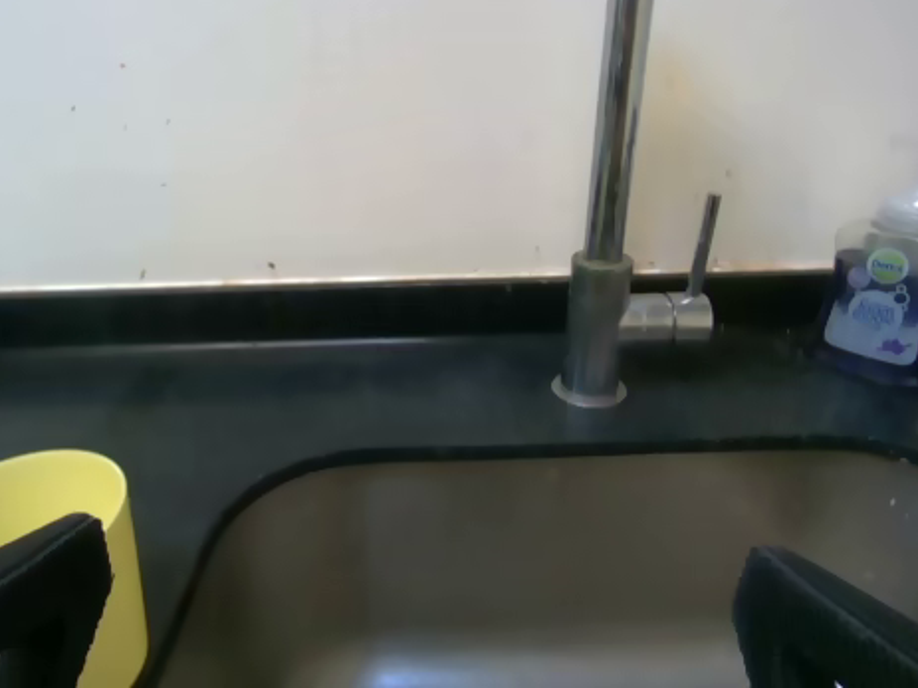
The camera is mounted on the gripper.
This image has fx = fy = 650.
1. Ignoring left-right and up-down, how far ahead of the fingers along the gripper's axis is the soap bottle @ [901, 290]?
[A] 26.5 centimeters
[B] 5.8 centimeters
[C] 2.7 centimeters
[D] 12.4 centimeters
A
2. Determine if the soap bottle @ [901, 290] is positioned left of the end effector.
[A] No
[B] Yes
A
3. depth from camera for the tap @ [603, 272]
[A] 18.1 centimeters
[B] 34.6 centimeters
B
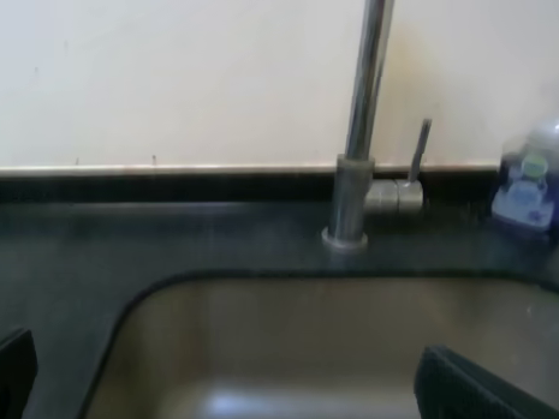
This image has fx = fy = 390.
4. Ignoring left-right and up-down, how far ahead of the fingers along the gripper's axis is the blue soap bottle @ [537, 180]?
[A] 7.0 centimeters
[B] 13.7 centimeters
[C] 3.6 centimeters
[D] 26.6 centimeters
D
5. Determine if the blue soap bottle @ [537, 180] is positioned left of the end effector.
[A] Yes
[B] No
B
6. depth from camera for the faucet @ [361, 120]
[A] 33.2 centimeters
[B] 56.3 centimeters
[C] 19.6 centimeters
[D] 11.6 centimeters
A
